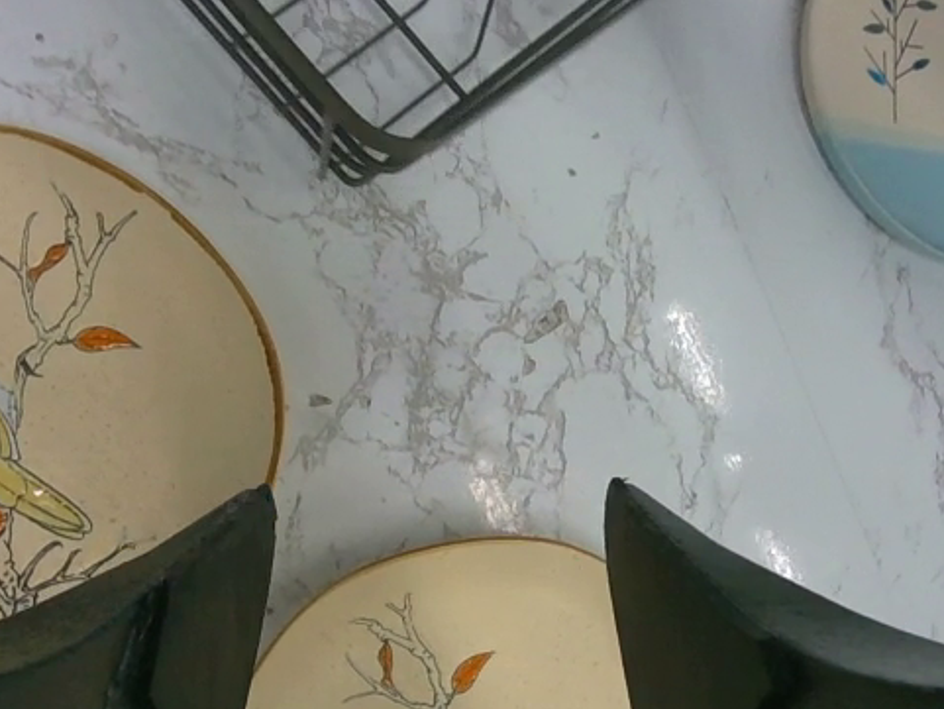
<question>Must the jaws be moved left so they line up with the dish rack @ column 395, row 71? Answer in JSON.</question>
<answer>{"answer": true}</answer>
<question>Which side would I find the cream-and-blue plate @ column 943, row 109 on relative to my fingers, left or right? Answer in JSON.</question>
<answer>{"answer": "right"}</answer>
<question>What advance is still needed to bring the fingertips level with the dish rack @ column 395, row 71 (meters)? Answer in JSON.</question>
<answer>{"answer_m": 0.243}</answer>
